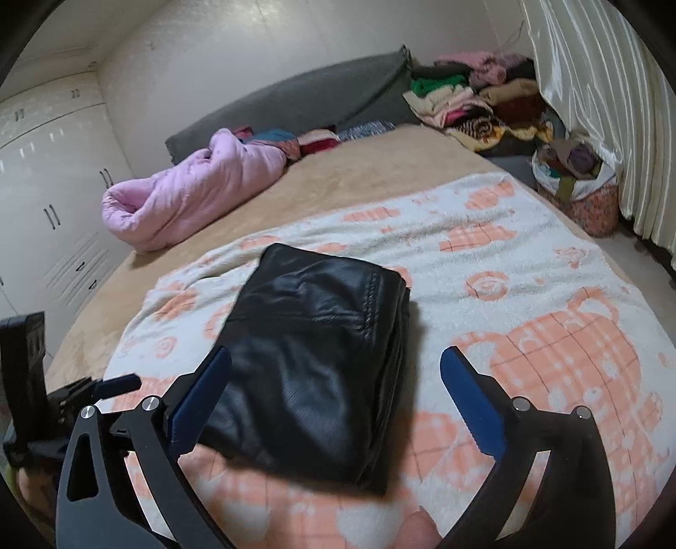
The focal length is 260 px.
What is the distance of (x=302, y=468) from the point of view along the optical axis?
15.6cm

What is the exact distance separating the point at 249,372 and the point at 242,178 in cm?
100.3

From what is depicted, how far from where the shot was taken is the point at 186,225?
3.119ft

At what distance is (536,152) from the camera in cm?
102.7

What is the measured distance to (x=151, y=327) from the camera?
1.614ft

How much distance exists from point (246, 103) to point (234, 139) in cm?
97.0

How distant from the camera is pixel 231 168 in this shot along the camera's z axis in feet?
3.169

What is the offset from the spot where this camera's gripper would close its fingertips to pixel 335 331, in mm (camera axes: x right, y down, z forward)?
(-2, 13, 108)

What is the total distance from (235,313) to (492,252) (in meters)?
0.386

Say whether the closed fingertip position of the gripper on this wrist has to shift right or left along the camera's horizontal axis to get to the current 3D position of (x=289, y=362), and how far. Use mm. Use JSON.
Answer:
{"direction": "left", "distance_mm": 43}

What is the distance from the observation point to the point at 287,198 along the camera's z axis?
90.2cm

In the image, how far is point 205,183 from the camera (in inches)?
35.86

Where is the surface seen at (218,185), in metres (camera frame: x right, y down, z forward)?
(-0.486, -0.382, 0.949)

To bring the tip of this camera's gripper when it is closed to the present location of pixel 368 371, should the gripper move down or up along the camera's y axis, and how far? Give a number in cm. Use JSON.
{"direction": "down", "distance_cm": 4.2}

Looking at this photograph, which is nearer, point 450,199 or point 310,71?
point 450,199

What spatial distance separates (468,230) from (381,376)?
33.6 centimetres

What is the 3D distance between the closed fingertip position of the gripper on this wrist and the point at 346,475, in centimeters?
10.4

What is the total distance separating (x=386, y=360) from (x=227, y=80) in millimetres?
2410

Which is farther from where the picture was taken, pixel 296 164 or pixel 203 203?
pixel 296 164

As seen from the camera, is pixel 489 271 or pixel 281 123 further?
pixel 281 123

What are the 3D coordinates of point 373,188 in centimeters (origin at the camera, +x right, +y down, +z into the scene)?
(10.9, -26.4, 73.3)

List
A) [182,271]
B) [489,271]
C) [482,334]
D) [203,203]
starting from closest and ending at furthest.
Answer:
[482,334] → [489,271] → [182,271] → [203,203]

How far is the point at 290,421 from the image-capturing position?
18.0cm

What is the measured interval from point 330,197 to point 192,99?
2.050 meters

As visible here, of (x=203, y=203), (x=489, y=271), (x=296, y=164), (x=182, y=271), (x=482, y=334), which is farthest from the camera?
(x=296, y=164)

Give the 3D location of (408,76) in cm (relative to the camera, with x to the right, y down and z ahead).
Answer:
(52.2, -145.9, 141.1)

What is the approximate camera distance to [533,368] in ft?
0.671
